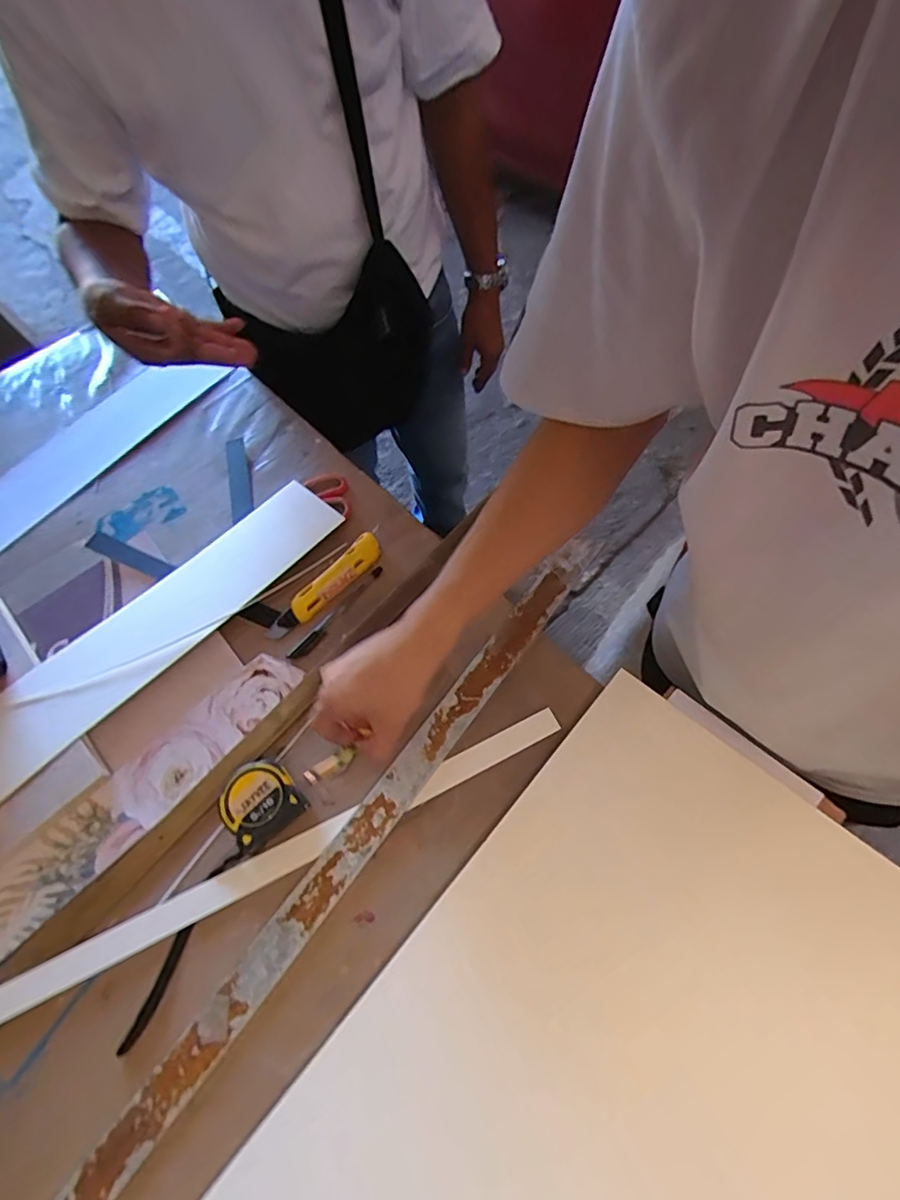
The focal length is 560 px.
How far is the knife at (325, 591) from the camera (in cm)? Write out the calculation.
Edge pixels: (271, 636), (377, 539)
True size across the line of sight ≈ 16.2 cm
Size in pixels = √((377 − 271)² + (636 − 539)²) = 144 px
Depth = focal length × true size / size in pixels = 560 × 16.2 / 144 = 63.0 cm
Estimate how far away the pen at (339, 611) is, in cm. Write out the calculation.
Edge pixels: (380, 565), (291, 660)
True size across the line of sight ≈ 14.7 cm
Size in pixels = √((380 − 291)² + (660 − 565)²) = 130 px
Depth = focal length × true size / size in pixels = 560 × 14.7 / 130 = 63.3 cm
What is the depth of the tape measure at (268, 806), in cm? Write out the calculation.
Edge pixels: (224, 827), (293, 779)
True size across the line of sight ≈ 7.8 cm
Size in pixels = √((293 − 224)² + (827 − 779)²) = 84 px
Depth = focal length × true size / size in pixels = 560 × 7.8 / 84 = 52.0 cm
